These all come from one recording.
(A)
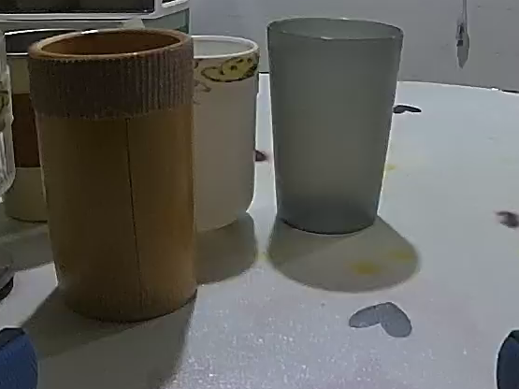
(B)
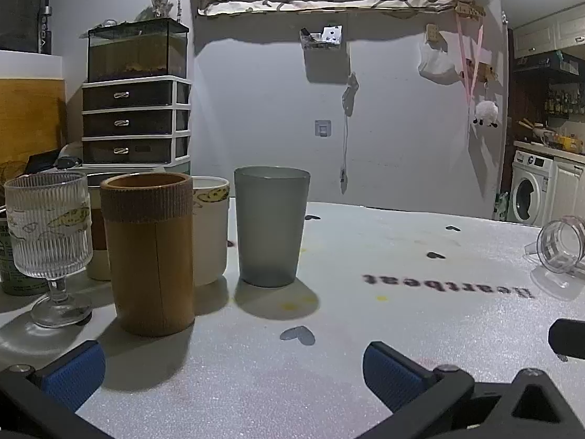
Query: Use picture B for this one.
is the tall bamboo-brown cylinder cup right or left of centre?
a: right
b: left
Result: b: left
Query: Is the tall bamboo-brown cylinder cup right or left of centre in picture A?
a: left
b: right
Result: a: left
